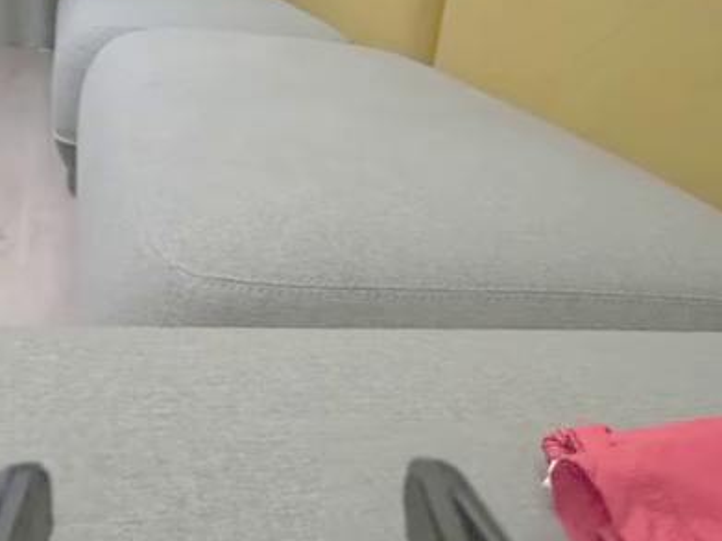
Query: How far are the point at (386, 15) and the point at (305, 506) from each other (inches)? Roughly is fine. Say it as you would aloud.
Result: sixty-six inches
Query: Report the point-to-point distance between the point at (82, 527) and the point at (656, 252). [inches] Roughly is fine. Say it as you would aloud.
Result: twenty-two inches
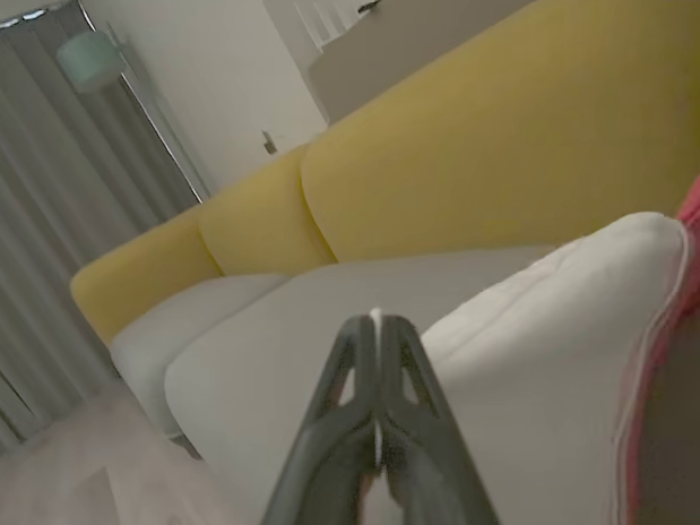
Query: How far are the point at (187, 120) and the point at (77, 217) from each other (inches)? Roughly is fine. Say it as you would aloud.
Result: thirty-six inches
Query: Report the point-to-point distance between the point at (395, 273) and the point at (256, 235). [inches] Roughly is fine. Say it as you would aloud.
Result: forty-one inches
